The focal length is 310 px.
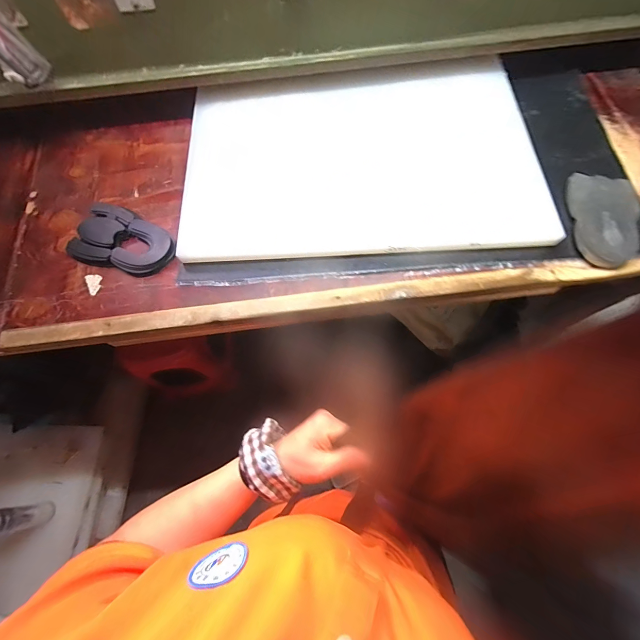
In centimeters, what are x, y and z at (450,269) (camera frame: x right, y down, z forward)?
(23.4, -9.0, 55.5)

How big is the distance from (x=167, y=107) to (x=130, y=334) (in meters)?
0.645

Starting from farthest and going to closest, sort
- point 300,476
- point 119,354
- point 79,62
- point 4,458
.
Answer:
1. point 4,458
2. point 119,354
3. point 79,62
4. point 300,476

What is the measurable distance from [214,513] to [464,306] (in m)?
0.459

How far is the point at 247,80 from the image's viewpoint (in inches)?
25.86

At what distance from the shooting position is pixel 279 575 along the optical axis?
0.222 meters

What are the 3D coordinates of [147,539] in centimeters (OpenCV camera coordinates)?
(-17.9, 22.7, 32.0)

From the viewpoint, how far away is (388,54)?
2.134 ft

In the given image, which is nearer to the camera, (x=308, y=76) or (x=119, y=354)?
(x=308, y=76)

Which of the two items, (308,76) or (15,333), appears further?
(308,76)

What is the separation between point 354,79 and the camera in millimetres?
683

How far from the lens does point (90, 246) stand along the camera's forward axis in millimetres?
594

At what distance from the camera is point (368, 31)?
0.632 metres

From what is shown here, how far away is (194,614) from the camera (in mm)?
200

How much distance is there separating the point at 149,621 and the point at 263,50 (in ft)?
2.836

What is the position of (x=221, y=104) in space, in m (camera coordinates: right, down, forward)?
(-0.217, -0.474, 0.678)

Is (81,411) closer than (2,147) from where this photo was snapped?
No

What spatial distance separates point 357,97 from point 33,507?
1.491 meters

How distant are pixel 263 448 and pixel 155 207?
56.3 cm

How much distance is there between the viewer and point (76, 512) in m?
0.995

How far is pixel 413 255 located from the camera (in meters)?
0.580

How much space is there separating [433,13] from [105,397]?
1.445 m

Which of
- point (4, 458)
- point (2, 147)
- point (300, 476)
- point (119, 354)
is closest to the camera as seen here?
point (300, 476)
